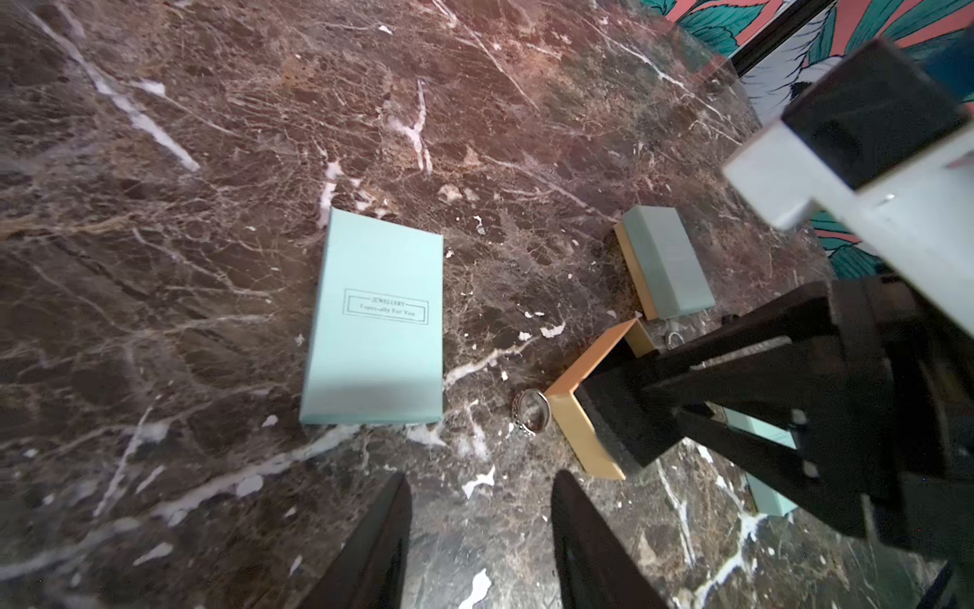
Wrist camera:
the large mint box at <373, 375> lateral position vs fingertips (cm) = 4.0 left
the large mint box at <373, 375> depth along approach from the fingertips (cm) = 4.0
